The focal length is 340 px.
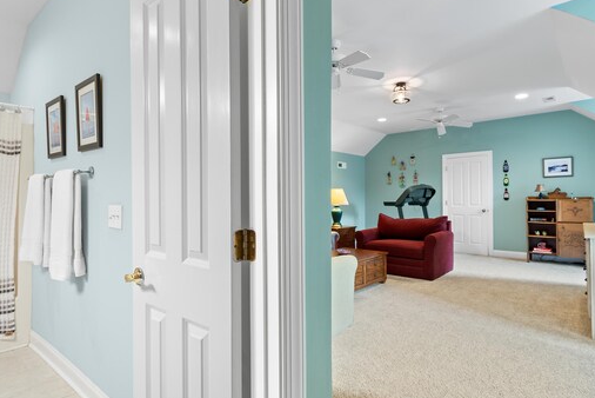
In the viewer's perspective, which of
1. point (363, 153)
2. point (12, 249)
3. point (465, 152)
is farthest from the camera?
point (363, 153)

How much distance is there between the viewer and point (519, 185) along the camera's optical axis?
249 inches

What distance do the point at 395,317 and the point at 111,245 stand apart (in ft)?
8.33

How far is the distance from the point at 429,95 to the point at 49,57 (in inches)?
182

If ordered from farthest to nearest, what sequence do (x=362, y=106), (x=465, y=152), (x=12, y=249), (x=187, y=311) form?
(x=465, y=152) > (x=362, y=106) > (x=12, y=249) > (x=187, y=311)

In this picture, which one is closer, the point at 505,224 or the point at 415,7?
the point at 415,7

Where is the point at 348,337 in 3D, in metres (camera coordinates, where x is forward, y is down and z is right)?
(2.75, 1.16, 0.43)

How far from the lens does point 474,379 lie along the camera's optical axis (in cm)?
202

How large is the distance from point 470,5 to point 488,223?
5.10 m

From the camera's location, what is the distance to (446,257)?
4.89 m

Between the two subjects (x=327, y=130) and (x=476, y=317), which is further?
(x=476, y=317)

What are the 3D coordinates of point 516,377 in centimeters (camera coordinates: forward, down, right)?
(202, 114, 140)

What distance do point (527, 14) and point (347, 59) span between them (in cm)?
155

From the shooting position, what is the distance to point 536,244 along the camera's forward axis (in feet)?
19.6

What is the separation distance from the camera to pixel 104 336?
182cm

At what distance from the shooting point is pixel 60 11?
2.34 metres

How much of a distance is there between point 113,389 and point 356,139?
22.8 ft

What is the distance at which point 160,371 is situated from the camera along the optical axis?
121 cm

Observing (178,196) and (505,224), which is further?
(505,224)

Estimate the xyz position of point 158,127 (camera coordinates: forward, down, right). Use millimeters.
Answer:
(1269, -255, -500)

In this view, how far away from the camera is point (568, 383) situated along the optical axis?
1935 mm

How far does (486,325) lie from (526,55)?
2.91m

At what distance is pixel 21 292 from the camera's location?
279cm
